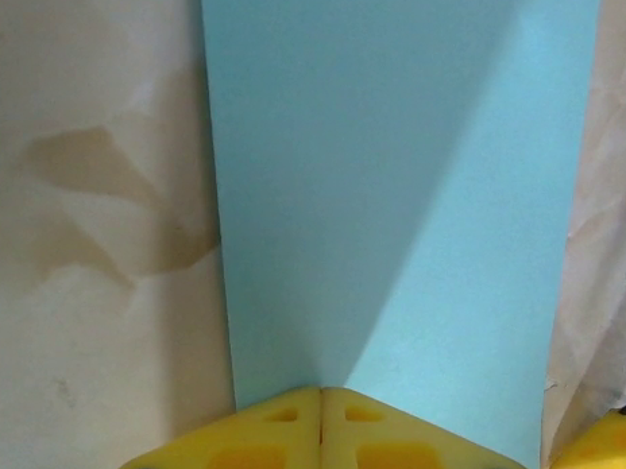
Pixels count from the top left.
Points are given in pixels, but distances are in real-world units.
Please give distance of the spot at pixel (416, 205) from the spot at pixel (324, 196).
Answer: ~2.2 centimeters.
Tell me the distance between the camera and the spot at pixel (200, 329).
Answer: ~7.6 centimeters.
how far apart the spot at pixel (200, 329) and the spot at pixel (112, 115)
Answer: ~3.2 centimeters.
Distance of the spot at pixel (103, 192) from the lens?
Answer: ~6.2 centimeters.
